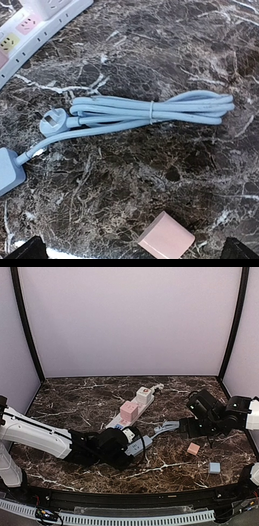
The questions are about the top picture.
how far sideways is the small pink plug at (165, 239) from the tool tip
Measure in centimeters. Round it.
Right: 3 centimeters
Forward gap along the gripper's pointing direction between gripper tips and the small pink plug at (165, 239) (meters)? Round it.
0.07 meters
